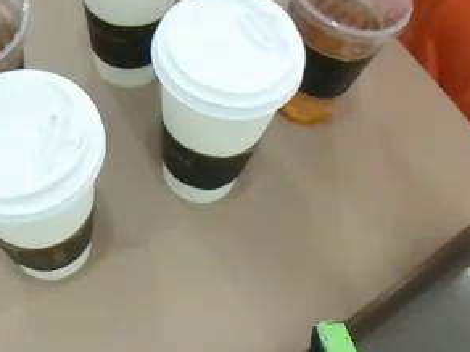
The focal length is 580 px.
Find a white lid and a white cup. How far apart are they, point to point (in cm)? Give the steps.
White lid: pixel (227, 50), depth: about 32.3 cm
White cup: pixel (20, 145), depth: about 28.9 cm
Gap in the image plane: about 12.2 cm
Depth gap = 32.3 - 28.9 = 3.4 cm
Total distance = sqrt(gap in the image plane^2 + depth gap^2) = sqrt(12.2^2 + 3.4^2) = 12.7 cm
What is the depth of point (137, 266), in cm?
43.7
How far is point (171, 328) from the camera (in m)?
0.417
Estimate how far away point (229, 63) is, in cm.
32.0
